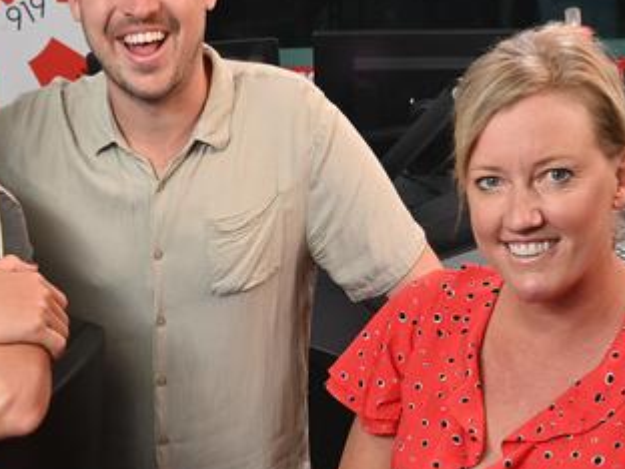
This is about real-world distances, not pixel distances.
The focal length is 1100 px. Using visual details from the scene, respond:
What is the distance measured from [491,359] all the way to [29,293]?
566 millimetres

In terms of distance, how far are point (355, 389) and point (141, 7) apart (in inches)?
24.0

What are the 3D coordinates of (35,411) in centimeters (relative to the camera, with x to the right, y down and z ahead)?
(-30, 19, 119)

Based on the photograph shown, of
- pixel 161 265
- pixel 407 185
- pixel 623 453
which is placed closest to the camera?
pixel 623 453

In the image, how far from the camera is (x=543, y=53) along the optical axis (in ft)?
4.16

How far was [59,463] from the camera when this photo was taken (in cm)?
127

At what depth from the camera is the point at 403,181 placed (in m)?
2.43

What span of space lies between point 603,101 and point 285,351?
647mm

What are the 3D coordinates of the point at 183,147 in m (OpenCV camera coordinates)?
(-0.19, -0.13, 1.60)

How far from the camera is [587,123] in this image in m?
1.24

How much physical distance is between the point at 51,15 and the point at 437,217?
65.6 inches

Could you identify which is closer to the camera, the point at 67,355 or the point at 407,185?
the point at 67,355

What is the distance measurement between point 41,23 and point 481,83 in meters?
2.47

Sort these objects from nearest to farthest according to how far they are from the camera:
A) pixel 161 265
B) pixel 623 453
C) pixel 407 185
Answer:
pixel 623 453 → pixel 161 265 → pixel 407 185

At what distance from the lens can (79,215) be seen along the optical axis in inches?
62.5

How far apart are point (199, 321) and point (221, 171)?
221 millimetres

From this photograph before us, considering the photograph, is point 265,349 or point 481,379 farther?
point 265,349

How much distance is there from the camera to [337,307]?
2.21 m

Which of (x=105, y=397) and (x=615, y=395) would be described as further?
(x=105, y=397)

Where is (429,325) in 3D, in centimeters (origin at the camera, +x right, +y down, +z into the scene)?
(15, 12, 141)

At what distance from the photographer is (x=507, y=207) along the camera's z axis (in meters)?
1.25

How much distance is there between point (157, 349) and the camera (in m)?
1.60

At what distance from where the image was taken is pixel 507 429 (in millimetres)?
1303
